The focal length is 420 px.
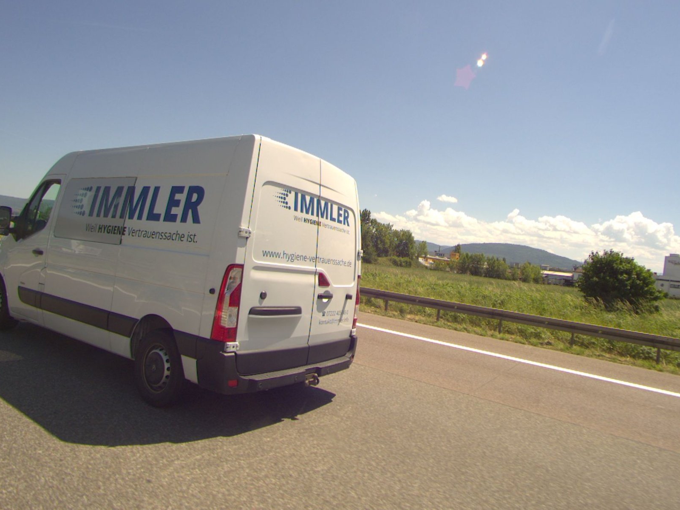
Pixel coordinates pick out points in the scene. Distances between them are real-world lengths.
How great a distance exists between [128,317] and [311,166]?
236 cm

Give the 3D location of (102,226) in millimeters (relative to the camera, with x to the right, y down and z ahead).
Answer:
(-2450, -282, 4524)

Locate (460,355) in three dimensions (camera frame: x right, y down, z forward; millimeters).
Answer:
(2478, 1983, 8430)

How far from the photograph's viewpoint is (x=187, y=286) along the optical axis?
3.66 m

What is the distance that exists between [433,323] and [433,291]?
443 centimetres

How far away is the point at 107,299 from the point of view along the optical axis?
435cm

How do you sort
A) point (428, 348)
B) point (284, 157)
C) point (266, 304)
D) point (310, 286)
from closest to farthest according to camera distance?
point (310, 286)
point (266, 304)
point (284, 157)
point (428, 348)

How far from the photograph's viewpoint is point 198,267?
3.59m

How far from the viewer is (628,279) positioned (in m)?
14.9

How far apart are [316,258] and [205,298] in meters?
1.14

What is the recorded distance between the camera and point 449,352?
28.4ft

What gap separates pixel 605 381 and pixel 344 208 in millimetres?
7621

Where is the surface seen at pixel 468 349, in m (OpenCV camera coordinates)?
(3.04, 2.14, 9.65)

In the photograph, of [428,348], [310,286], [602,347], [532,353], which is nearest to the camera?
[310,286]

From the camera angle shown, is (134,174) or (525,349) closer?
(134,174)

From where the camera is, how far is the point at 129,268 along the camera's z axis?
4165 mm

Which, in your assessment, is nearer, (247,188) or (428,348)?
(247,188)

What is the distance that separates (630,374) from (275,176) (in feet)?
29.7

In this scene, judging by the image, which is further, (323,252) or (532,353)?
(532,353)

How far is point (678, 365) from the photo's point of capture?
10821 mm

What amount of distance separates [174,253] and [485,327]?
12.5 metres

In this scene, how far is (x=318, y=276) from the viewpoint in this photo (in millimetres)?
2905

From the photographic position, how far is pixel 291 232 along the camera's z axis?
3.11 meters
